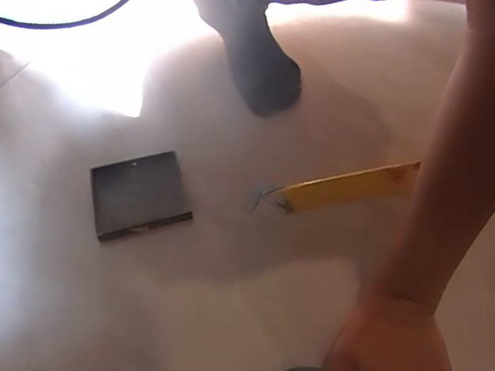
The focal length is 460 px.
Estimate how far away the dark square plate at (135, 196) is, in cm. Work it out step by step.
Endpoints: (93, 206), (184, 183)
Real size ≈ 9.3 cm
Size in the image = √((184 - 93)² + (206 - 183)²) = 94 px
Depth = focal length · real size / size in the image = 460 · 9.3 / 94 = 45.5 cm
